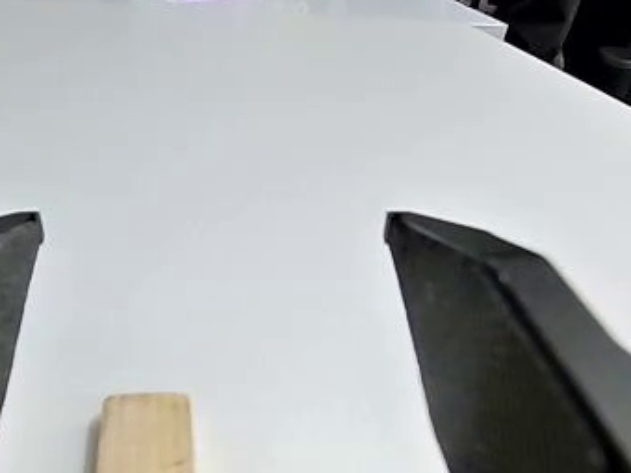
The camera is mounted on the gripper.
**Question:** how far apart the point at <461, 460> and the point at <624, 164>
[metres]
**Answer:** Somewhere around 0.315 m.

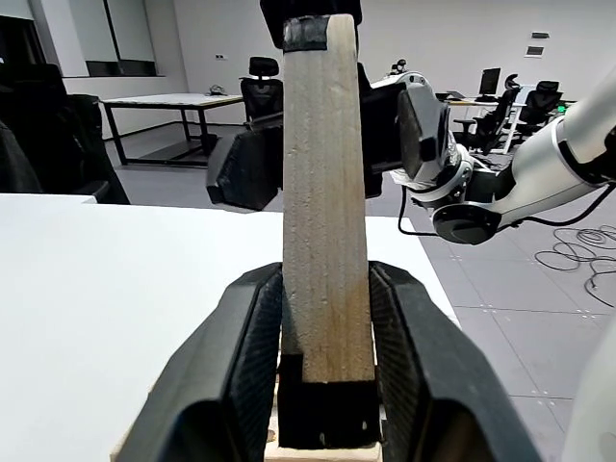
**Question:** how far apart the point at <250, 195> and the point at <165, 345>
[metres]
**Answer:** Somewhere around 0.296 m.

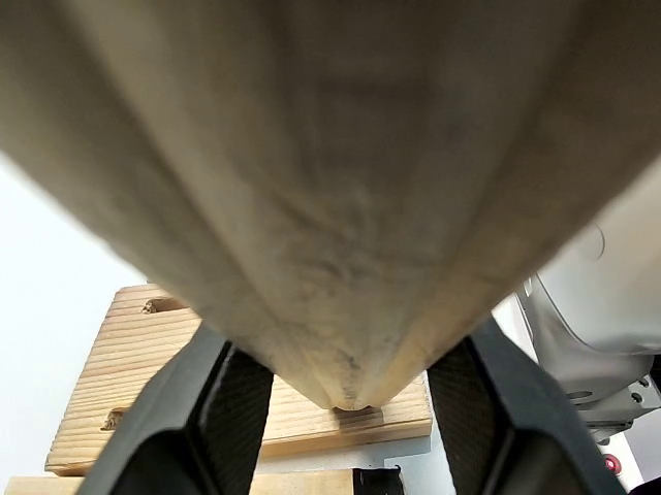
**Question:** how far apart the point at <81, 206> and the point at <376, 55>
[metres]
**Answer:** Somewhere around 0.041 m.

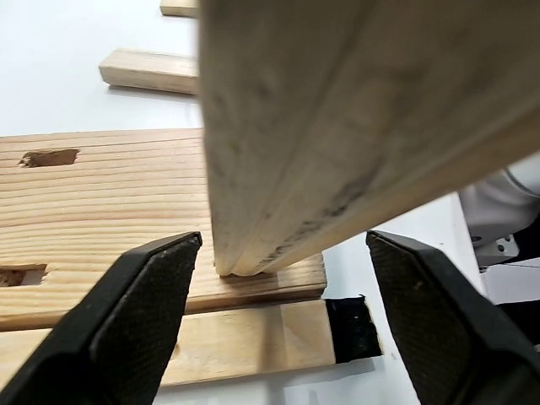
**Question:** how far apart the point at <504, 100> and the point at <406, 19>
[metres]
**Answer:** Somewhere around 0.019 m.

